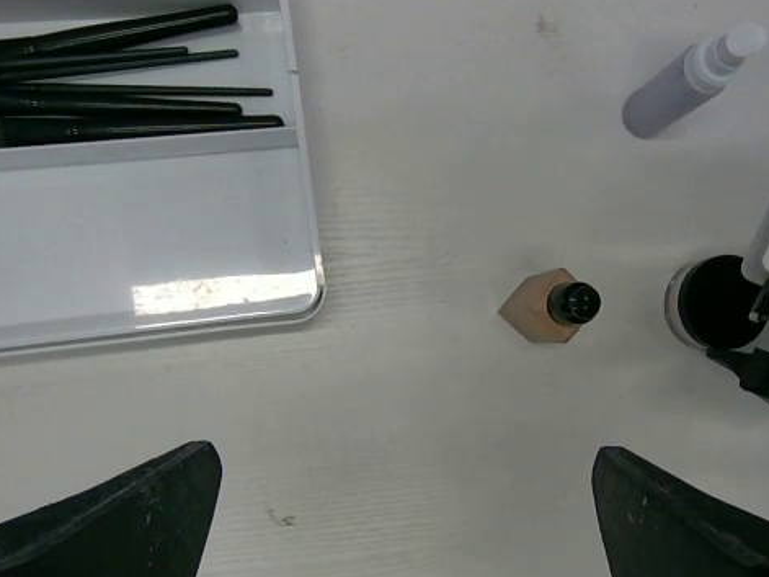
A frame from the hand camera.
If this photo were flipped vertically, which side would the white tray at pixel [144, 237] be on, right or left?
Left.

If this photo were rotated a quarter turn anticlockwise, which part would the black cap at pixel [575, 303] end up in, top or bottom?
Top.

